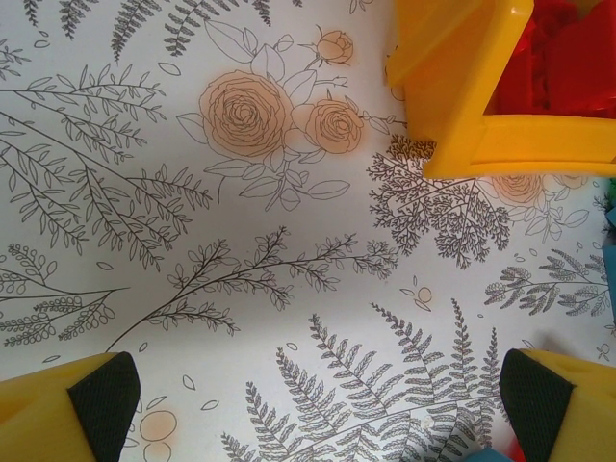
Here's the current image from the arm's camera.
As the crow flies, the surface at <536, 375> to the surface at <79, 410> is 94 mm.
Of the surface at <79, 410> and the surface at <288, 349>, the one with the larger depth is the surface at <288, 349>.
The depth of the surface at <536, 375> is 80 mm.
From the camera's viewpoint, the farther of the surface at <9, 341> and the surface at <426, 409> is the surface at <426, 409>.
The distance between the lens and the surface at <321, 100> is 175 mm.
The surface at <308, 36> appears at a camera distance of 176 mm.
